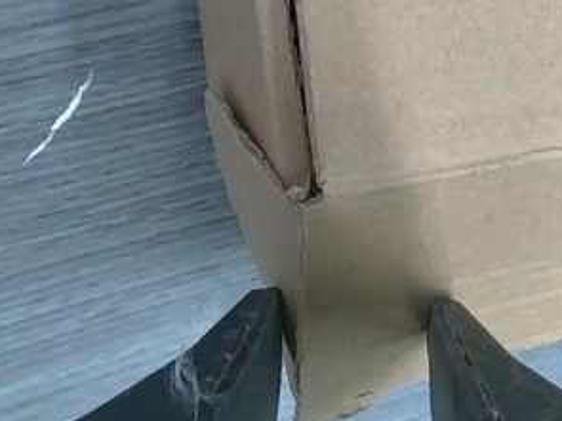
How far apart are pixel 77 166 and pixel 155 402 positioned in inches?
3.98

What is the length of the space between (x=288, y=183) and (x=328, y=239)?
12mm

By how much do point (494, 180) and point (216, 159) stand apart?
70 millimetres

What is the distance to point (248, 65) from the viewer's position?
0.130 meters

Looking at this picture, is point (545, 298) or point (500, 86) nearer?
point (500, 86)

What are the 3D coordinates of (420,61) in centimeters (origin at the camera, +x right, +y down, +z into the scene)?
(2.3, -2.4, 12.1)

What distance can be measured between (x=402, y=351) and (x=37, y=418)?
0.323ft

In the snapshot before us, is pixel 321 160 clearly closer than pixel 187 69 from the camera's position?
Yes

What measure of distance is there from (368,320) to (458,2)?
0.060 m

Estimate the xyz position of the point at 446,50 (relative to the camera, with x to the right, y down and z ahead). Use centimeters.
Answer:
(2.8, -2.7, 12.2)

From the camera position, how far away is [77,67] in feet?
0.578

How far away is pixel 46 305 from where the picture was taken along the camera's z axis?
18.7cm

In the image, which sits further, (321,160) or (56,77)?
(56,77)

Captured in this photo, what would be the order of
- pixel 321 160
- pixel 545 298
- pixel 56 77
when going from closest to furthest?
1. pixel 321 160
2. pixel 545 298
3. pixel 56 77

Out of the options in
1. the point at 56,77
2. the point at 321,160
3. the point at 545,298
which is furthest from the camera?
the point at 56,77

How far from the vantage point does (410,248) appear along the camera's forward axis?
0.133 meters

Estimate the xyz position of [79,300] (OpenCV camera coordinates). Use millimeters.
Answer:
(-49, 22, 189)

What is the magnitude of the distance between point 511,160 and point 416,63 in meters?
0.025

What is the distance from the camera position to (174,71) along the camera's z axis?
0.182 meters

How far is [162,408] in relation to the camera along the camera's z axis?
0.292 ft

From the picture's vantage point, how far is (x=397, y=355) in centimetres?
15.0

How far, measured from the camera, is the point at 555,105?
130mm

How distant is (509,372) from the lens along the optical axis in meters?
0.098
